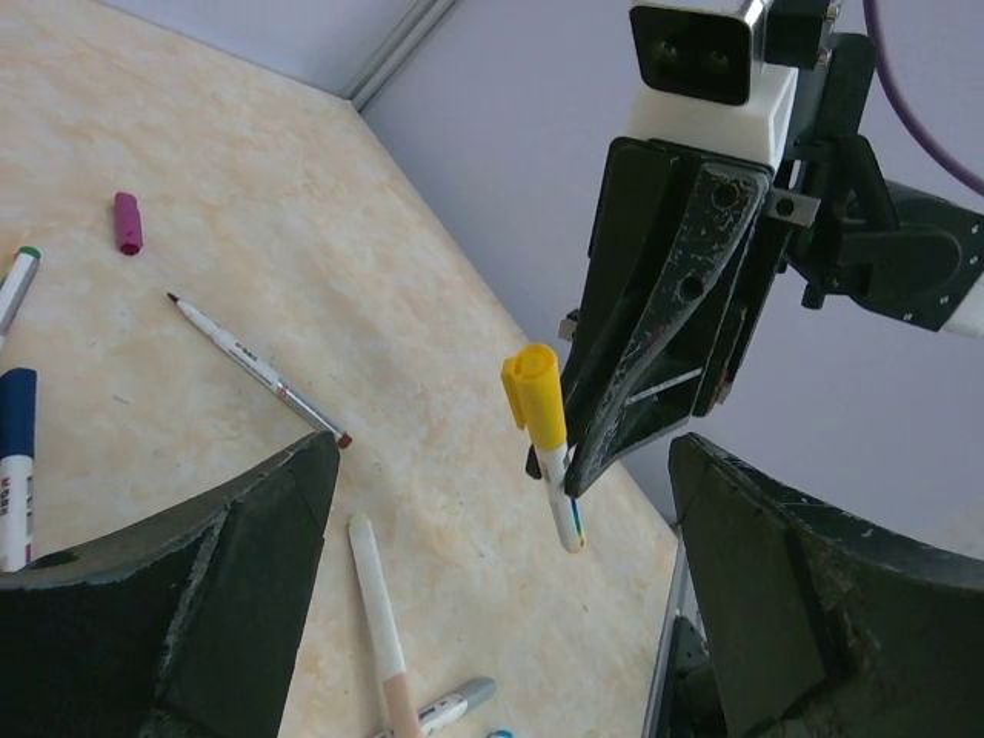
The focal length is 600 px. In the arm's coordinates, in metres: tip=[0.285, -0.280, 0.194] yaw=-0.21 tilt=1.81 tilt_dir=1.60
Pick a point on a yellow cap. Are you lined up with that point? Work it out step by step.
Yellow cap: at (531, 375)
Going straight down, the gripper lands at: (160, 726)
Error right in the image ≈ -0.004 m
Error up in the image ≈ 0.011 m
Image right, in the arm's axes = (cos(yaw), sin(yaw)) = (cos(-0.21), sin(-0.21)) = (0.978, -0.208)
Image up, in the arm's axes = (-sin(yaw), cos(yaw)) = (0.208, 0.978)
Move = error right × image right + error up × image up = -0.004 × (0.978, -0.208) + 0.011 × (0.208, 0.978) = (-0.002, 0.012) m
Goal = tip + move = (0.285, -0.280) + (-0.002, 0.012) = (0.283, -0.268) m
Length of the move = √((-0.002)² + 0.012²) = 0.012 m
Lined up (within 0.02 m)? 0.012 < 0.02, so yes
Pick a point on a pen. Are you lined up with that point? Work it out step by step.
Pen: at (223, 339)
Going straight down, the gripper lands at: (160, 726)
Error right in the image ≈ -0.071 m (as if seen from straight overhead; perspective puts the point's pixel right of the landing spot)
Error up in the image ≈ 0.187 m
Image right, in the arm's axes = (cos(yaw), sin(yaw)) = (cos(-0.21), sin(-0.21)) = (0.978, -0.208)
Image up, in the arm's axes = (-sin(yaw), cos(yaw)) = (0.208, 0.978)
Move = error right × image right + error up × image up = -0.071 × (0.978, -0.208) + 0.187 × (0.208, 0.978) = (-0.031, 0.198) m
Goal = tip + move = (0.285, -0.280) + (-0.031, 0.198) = (0.254, -0.082) m
Length of the move = √((-0.031)² + 0.198²) = 0.200 m
Lined up (within 0.02 m)? 0.200 ≥ 0.02, so no
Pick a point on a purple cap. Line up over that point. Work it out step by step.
Purple cap: at (125, 206)
Going straight down, the gripper lands at: (160, 726)
Error right in the image ≈ -0.159 m
Error up in the image ≈ 0.225 m
Image right, in the arm's axes = (cos(yaw), sin(yaw)) = (cos(-0.21), sin(-0.21)) = (0.978, -0.208)
Image up, in the arm's axes = (-sin(yaw), cos(yaw)) = (0.208, 0.978)
Move = error right × image right + error up × image up = -0.159 × (0.978, -0.208) + 0.225 × (0.208, 0.978) = (-0.109, 0.253) m
Goal = tip + move = (0.285, -0.280) + (-0.109, 0.253) = (0.176, -0.027) m
Length of the move = √((-0.109)² + 0.253²) = 0.275 m
Lined up before moving (within 0.02 m)? 0.275 ≥ 0.02, so no
